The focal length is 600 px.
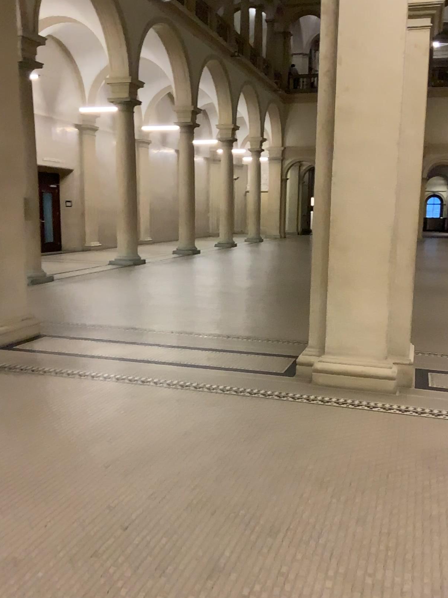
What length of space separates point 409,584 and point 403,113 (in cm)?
367

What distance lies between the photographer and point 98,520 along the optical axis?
2965 mm

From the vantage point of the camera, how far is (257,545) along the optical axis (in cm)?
275

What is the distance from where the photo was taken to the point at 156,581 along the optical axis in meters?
2.48

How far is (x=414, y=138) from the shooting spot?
4.94 meters

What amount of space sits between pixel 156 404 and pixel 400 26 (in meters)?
3.55

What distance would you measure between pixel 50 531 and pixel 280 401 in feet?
7.66

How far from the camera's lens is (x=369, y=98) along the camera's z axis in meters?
4.83

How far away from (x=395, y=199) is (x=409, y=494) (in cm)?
258

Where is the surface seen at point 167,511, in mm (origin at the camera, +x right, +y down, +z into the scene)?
(-284, 1083, 3050)

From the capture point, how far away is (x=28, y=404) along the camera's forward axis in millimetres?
4637

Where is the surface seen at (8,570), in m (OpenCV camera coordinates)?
(-0.92, 1.16, 2.57)

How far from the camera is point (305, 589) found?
2.43 m

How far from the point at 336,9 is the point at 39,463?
160 inches

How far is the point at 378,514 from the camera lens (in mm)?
3032

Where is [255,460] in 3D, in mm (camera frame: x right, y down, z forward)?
(191, 994, 3658)

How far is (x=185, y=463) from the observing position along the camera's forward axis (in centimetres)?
361

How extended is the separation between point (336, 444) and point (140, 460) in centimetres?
128
